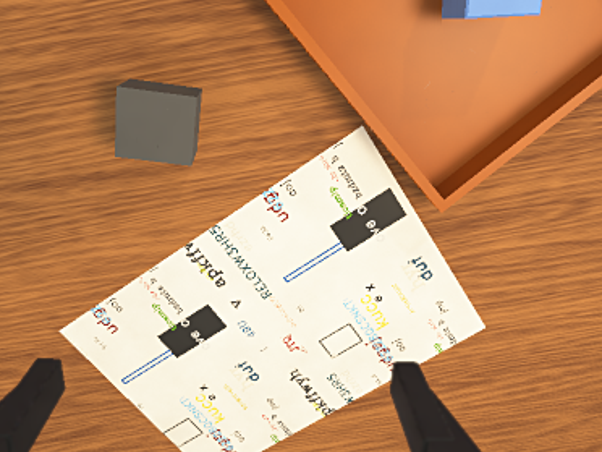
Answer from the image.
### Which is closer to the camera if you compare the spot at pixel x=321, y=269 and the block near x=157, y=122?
the block near x=157, y=122

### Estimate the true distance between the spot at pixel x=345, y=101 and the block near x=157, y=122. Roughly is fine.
It's about 13 centimeters.

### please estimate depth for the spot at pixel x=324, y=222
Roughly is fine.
42 centimeters from the camera.

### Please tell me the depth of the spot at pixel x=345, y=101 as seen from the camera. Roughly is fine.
Somewhere near 39 centimeters.

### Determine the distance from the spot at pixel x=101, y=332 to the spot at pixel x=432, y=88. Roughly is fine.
It comes to 32 centimeters.

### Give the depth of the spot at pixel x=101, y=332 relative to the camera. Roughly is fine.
I'd estimate 44 centimeters.

